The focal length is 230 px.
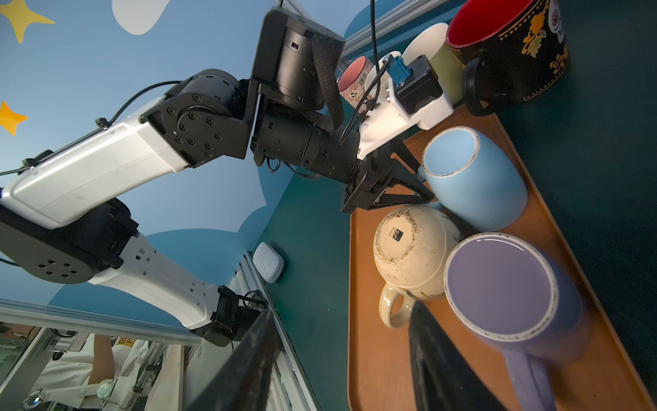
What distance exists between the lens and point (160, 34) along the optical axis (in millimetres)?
603

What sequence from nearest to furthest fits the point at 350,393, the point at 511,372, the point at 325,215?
the point at 511,372 → the point at 350,393 → the point at 325,215

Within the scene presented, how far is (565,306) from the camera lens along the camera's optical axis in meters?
0.148

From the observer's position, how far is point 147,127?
0.220 metres

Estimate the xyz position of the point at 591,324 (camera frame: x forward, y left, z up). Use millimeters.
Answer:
(180, -203, -101)

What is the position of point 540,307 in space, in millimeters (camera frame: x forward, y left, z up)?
(148, -135, -72)

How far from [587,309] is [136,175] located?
0.429m

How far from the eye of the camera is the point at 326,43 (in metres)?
0.185

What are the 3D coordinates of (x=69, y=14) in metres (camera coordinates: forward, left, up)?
(0.520, 0.592, 0.364)

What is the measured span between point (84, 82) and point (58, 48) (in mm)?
73

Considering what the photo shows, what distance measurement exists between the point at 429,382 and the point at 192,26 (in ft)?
2.745

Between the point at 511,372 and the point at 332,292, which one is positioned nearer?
the point at 511,372

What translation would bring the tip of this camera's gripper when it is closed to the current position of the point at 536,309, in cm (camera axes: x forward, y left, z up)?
(5.5, -13.4, -2.4)

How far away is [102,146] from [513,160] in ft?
1.482

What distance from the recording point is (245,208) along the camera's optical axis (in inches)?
30.72

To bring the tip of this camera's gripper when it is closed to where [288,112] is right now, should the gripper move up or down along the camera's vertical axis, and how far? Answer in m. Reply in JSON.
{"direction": "up", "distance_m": 0.120}

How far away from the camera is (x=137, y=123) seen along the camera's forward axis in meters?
0.221

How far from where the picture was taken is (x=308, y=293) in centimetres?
46.5

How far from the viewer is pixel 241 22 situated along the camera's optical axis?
683mm

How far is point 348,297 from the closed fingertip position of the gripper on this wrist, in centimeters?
29.4

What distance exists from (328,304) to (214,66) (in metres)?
0.674

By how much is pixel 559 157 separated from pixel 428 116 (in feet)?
0.584

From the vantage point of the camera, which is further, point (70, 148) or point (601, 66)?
point (601, 66)

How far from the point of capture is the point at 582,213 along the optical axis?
0.218 metres

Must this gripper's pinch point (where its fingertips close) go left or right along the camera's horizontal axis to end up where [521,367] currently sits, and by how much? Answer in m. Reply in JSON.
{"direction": "right", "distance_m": 0.126}

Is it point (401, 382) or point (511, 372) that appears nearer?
point (511, 372)

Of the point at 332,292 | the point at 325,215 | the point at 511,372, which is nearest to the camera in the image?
the point at 511,372
